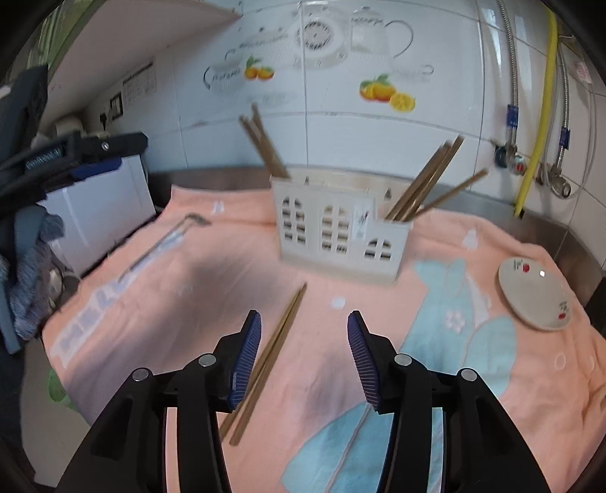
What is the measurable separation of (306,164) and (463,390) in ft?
1.48

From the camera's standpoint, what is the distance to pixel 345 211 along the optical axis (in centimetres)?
28.0

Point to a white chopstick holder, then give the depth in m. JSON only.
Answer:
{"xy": [333, 235], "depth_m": 0.309}

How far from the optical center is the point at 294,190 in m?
0.29

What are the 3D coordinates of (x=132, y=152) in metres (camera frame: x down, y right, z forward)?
(-0.078, -0.126, 0.126)

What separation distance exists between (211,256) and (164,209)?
0.982ft

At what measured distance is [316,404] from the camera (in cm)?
20.1

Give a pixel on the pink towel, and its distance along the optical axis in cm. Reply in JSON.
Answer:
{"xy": [436, 243], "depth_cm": 40.2}

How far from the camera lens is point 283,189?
0.30 m

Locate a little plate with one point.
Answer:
(534, 300)

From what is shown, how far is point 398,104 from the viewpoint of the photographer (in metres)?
0.31

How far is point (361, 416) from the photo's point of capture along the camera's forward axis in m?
0.19

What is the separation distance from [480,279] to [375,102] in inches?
14.24

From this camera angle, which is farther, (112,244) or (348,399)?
(112,244)

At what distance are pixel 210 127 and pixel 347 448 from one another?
1.998ft

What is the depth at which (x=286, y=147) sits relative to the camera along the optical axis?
0.43m

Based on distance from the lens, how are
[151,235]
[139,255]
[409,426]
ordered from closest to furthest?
[409,426] → [139,255] → [151,235]

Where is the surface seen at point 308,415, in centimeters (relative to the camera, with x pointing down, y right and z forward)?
(15.6, 0.6, 19.2)

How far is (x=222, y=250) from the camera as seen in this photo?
41.4 centimetres

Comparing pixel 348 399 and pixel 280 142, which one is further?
pixel 280 142
